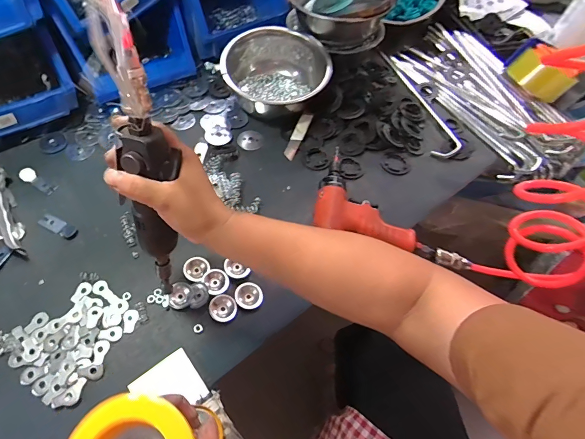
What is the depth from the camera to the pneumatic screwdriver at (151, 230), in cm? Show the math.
Edges: (163, 136), (163, 289)
Physical size across the line of sight ≈ 15.2 cm
Apparent size = 289 - 136 = 153 px
Focal length ≈ 360 px
Distance from the camera = focal length · physical size / apparent size = 360 · 15.2 / 153 = 35.8 cm
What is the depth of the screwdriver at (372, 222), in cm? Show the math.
Edges: (333, 155), (467, 269)
Physical size across the line of sight ≈ 26.3 cm
Apparent size = √((467 - 333)² + (269 - 155)²) = 176 px
Distance from the camera = focal length · physical size / apparent size = 360 · 26.3 / 176 = 53.8 cm
